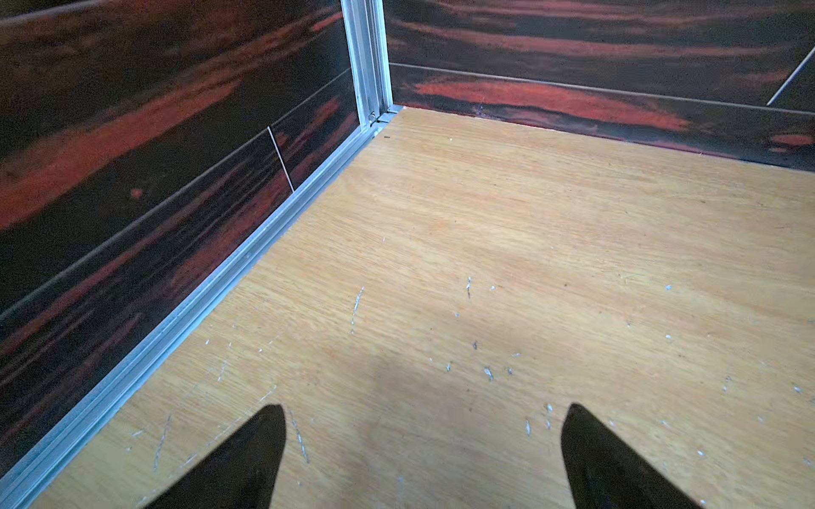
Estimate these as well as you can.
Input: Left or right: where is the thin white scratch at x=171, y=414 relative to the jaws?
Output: left
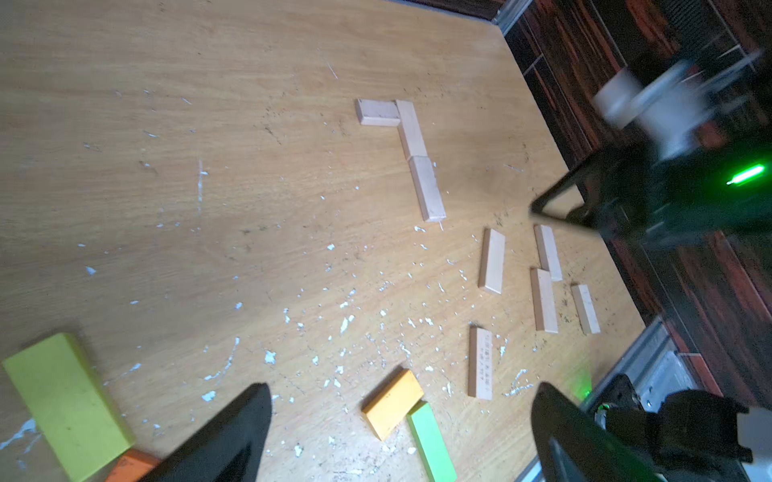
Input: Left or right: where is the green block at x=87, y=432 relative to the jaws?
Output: left
